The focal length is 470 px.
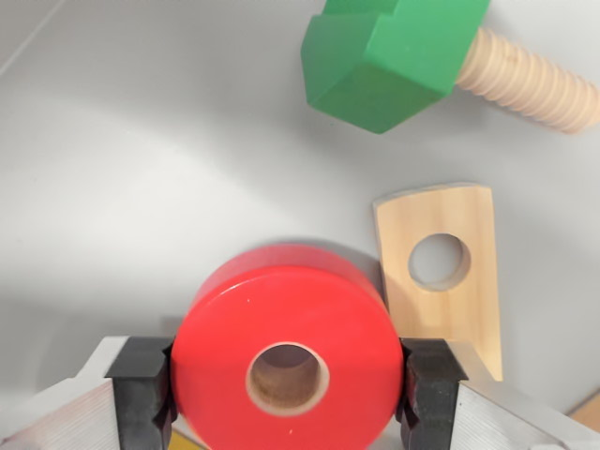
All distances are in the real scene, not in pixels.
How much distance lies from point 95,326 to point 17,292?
1.8 centimetres

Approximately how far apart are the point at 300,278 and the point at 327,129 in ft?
0.106

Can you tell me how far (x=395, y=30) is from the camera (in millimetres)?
66

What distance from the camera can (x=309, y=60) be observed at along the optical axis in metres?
0.086

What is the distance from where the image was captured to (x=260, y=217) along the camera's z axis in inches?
4.22

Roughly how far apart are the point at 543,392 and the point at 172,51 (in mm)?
121

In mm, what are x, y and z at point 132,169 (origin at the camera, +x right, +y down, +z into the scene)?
(-37, -12, 101)

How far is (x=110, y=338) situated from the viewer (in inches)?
4.17

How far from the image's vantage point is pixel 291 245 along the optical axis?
104 millimetres

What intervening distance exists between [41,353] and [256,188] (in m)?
0.066

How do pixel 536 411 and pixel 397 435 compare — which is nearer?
pixel 536 411

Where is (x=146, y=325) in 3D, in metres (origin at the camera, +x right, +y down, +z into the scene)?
(-0.038, 0.024, 0.114)

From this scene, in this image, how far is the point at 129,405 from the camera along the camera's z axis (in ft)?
0.308

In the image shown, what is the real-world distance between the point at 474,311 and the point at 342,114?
6.0cm

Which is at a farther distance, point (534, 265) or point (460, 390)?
point (534, 265)

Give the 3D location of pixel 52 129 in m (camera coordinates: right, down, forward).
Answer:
(-0.050, -0.019, 0.094)

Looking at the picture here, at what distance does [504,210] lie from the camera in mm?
109

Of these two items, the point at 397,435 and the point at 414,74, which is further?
the point at 397,435

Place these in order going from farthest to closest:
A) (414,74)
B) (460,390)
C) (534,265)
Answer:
(534,265) → (460,390) → (414,74)

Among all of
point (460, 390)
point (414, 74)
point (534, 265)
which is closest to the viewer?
point (414, 74)

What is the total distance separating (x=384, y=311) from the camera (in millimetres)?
101

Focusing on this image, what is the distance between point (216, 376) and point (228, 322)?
13 mm

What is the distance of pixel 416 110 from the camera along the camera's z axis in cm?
7.6
